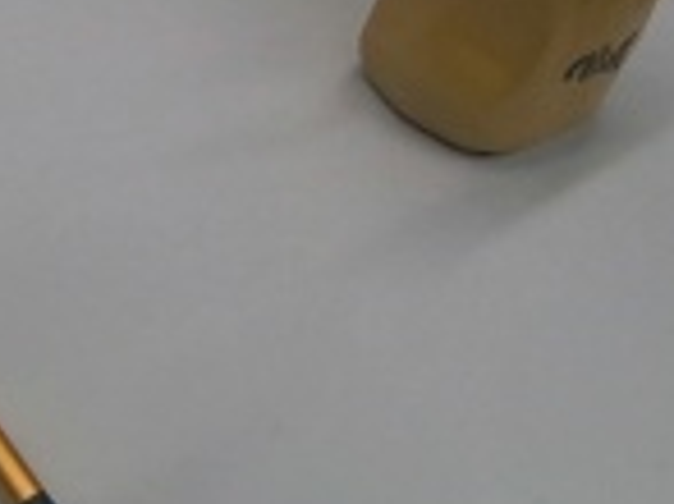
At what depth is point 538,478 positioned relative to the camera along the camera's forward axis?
0.228m

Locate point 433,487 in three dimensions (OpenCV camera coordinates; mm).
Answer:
(19, 50, 218)

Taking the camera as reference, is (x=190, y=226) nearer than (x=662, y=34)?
Yes

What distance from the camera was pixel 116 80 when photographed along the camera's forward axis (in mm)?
288

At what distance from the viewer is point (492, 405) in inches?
9.41

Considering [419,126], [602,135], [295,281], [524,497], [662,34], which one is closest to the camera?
[524,497]

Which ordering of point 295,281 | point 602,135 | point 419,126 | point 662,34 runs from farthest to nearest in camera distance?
point 662,34 > point 602,135 > point 419,126 > point 295,281

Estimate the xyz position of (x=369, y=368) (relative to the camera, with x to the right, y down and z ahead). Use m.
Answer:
(0.006, 0.027, 0.237)

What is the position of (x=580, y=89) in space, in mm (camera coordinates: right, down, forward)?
(66, -46, 298)

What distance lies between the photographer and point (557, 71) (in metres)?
0.286

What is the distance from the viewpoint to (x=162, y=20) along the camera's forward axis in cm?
31.5

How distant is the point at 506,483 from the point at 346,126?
0.390 ft

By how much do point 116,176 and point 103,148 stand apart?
0.011 metres

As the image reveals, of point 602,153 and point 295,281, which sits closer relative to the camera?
point 295,281

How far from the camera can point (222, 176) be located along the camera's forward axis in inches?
10.66

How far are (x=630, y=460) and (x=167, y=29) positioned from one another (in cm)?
18.2

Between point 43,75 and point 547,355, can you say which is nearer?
point 547,355

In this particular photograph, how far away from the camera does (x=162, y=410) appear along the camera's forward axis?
0.213 meters

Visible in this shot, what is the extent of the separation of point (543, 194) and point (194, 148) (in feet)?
0.329

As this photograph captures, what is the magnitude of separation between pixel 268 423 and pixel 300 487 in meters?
0.016

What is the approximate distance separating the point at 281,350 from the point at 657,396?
9.0 centimetres

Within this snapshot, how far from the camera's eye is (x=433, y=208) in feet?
0.926

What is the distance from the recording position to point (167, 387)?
217 millimetres
